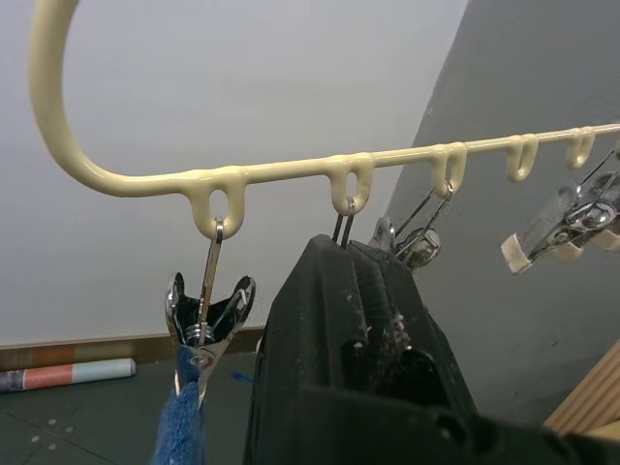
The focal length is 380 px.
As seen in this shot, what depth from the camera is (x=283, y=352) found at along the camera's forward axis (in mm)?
65

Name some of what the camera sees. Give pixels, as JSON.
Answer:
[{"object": "clipped blue sock", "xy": [180, 427]}]

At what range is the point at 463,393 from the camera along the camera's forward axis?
63mm

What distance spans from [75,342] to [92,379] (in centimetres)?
9.4

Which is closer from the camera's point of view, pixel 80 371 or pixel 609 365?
pixel 609 365

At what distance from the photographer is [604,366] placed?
500mm

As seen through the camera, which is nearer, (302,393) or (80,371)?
(302,393)

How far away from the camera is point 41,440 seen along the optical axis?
768mm

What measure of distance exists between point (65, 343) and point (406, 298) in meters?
0.97

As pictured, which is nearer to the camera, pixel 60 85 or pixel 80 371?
pixel 60 85

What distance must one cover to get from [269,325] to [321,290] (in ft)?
0.05

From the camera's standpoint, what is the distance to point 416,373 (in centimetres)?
6.3

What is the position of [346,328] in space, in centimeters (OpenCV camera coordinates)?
(0.7, 1.7, 6.5)

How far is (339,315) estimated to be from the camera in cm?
6.7

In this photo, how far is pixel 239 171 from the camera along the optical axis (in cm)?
9.2

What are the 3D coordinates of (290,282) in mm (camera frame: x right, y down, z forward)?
(-4, 11, 83)

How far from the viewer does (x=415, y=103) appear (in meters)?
0.90
